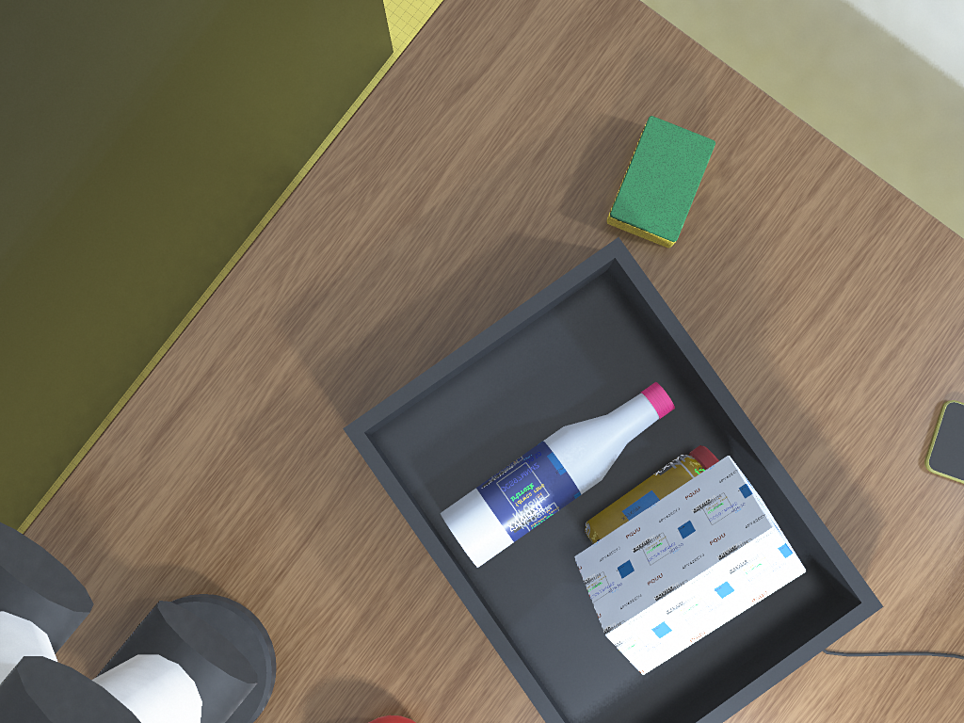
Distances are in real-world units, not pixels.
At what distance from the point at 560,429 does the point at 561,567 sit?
0.433ft

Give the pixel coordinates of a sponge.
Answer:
(661, 182)

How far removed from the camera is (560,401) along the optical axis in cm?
123.1

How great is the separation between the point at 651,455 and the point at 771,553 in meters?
0.207

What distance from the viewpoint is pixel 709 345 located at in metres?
1.239

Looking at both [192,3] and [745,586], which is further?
[192,3]

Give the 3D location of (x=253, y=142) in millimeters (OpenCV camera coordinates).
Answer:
(-323, -310, 1850)

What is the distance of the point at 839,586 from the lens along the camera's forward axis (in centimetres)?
119.2

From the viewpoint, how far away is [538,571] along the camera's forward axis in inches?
47.94

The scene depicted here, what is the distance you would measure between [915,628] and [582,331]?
1.362ft

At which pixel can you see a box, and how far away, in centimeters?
(686, 566), 105.4 centimeters

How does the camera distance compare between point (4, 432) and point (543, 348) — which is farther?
point (4, 432)

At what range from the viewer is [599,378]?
4.046ft

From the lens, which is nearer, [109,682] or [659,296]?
[109,682]

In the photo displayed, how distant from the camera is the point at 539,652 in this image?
3.974ft

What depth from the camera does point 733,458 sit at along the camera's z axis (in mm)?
1227

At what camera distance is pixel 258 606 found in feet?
3.994

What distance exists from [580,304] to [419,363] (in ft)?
0.534

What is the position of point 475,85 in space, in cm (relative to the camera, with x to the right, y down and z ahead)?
(-0.6, -26.7, 126.0)
